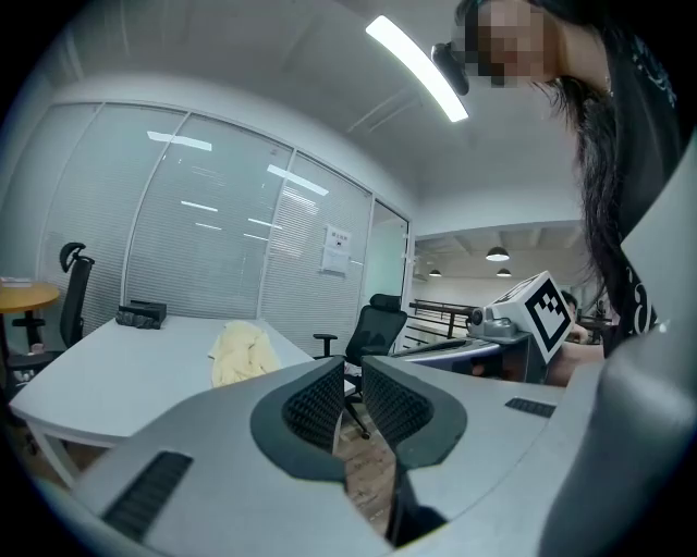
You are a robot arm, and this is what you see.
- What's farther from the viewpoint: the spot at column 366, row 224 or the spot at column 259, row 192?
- the spot at column 366, row 224
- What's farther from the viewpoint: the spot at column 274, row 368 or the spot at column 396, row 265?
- the spot at column 396, row 265
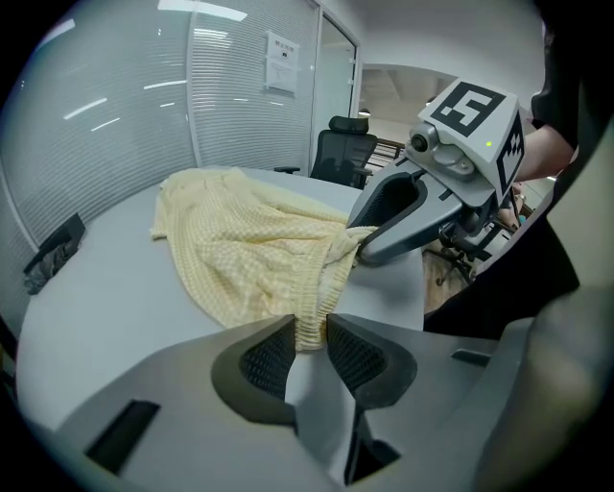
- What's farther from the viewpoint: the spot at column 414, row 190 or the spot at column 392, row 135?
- the spot at column 392, row 135
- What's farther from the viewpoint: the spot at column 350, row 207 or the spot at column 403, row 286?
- the spot at column 350, row 207
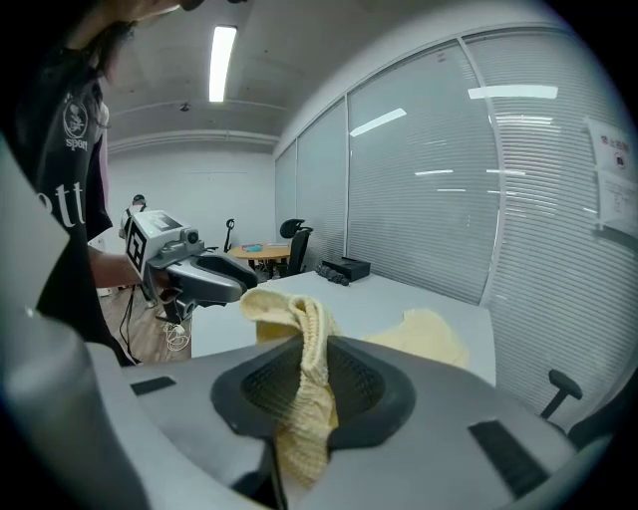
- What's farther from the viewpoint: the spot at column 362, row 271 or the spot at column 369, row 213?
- the spot at column 369, row 213
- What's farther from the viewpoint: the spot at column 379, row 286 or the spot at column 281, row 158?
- the spot at column 281, row 158
